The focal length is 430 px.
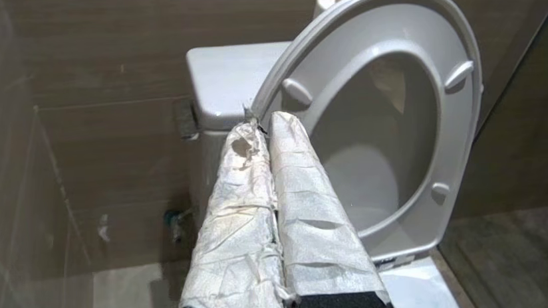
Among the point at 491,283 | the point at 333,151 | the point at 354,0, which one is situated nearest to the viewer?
the point at 354,0

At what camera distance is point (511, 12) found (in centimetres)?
91.3

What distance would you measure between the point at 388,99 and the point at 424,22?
0.10 meters

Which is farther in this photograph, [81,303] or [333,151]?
[81,303]

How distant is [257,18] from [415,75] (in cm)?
31.5

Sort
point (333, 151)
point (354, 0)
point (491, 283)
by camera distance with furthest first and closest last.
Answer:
point (491, 283), point (333, 151), point (354, 0)

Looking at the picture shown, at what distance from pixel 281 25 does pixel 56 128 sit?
0.47 meters

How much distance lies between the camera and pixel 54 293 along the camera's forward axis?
78.7cm

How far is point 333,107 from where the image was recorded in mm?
559

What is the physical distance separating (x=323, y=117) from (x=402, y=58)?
11.5 centimetres

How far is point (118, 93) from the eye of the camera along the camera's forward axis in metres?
0.79

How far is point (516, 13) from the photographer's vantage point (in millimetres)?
921

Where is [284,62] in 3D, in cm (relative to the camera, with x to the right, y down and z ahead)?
(1.0, -10.3, 49.5)

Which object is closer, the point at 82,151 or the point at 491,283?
the point at 82,151

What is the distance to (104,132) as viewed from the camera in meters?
0.84

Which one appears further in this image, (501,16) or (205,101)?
(501,16)

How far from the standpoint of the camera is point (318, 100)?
0.53 m

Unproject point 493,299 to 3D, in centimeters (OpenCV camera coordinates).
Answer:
(58.0, 38.8, 122.8)

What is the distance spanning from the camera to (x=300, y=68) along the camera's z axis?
501 millimetres

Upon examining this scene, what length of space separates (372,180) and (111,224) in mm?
686

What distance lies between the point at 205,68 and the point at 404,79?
0.27 m

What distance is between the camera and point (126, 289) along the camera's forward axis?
1183mm

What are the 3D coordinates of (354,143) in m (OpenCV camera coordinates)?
(0.111, -0.015, 0.629)
